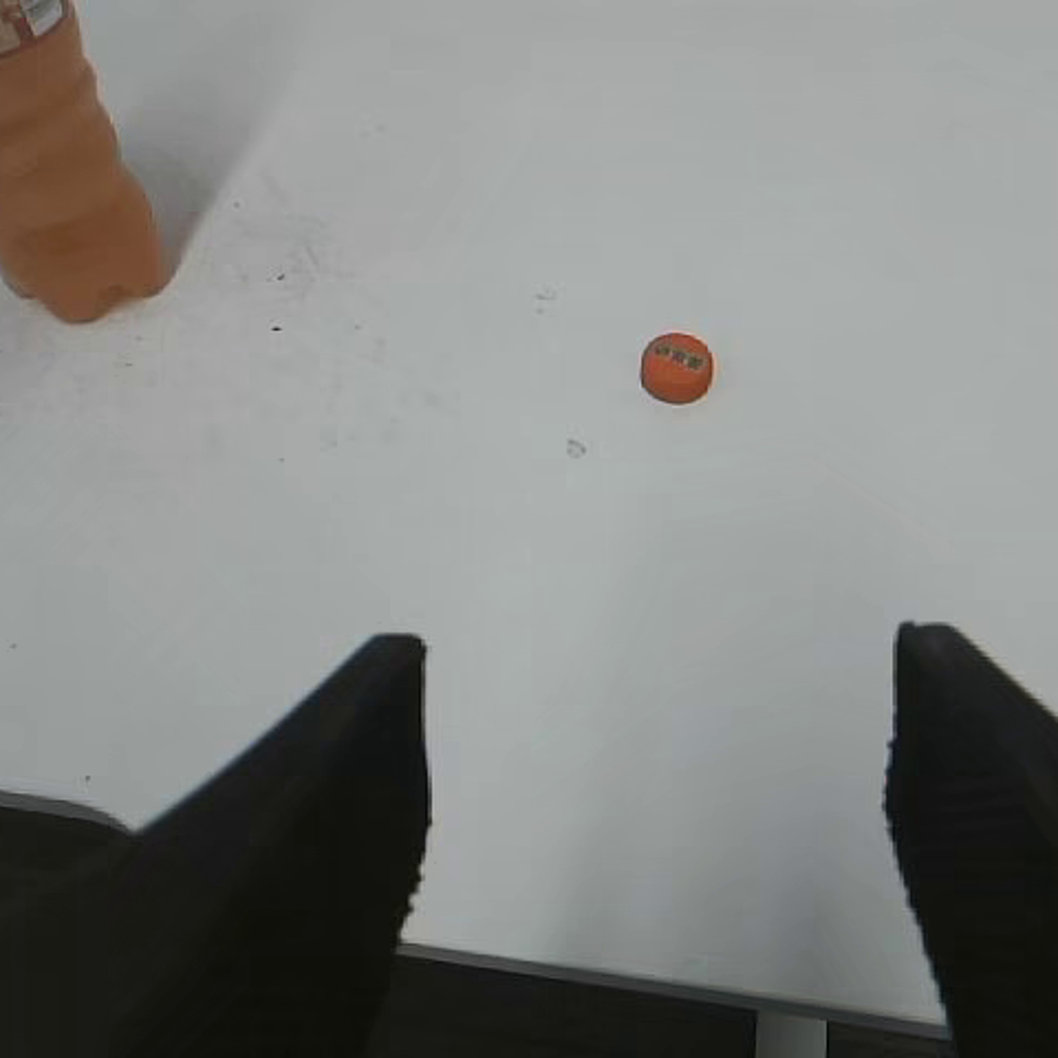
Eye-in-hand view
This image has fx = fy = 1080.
In this image, is the cap narrower than 0.013 m? Write 1 for yes and 0 for no. Answer: 0
Where along the depth axis is the cap, counting from the camera in meters? Reply in plain English. Answer: Measured from the camera, the cap is 0.423 m away.
